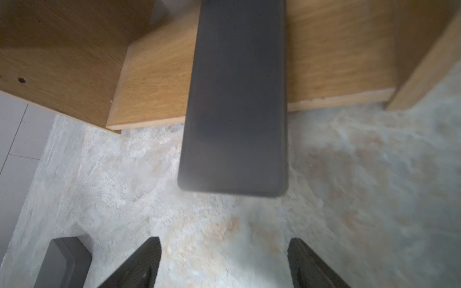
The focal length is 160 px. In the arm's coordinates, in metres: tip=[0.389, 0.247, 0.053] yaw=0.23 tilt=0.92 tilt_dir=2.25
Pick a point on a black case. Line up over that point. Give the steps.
Black case: pixel (234, 100)
Where the gripper would land: (250, 234)
Offset right in the image ~ 0.012 m, after correcting for the viewing angle (in raw pixels, the point is left of the landing spot)
Offset up in the image ~ 0.082 m
Image right, in the arm's axes = (cos(yaw), sin(yaw)) = (cos(0.23), sin(0.23)) = (0.974, 0.228)
Image up, in the arm's axes = (-sin(yaw), cos(yaw)) = (-0.228, 0.974)
Move = offset right * image right + offset up * image up = 0.012 * (0.974, 0.228) + 0.082 * (-0.228, 0.974) = (-0.007, 0.083) m
Goal = tip + move = (0.389, 0.247) + (-0.007, 0.083) = (0.382, 0.330) m
Length of the move = sqrt((-0.007)**2 + 0.083**2) = 0.083 m
Lined up already (within 0.02 m)? 0.083 >= 0.02, so no
